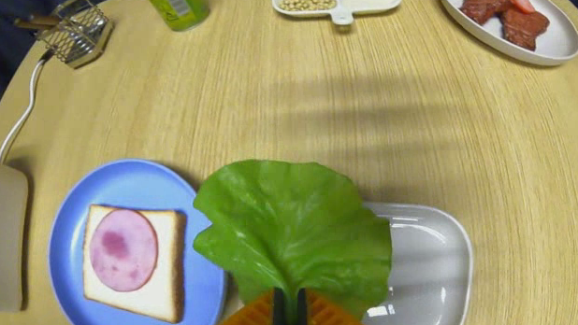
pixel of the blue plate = (73, 289)
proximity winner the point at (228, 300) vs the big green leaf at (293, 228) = The big green leaf at (293, 228)
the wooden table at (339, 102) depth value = 10.9 in
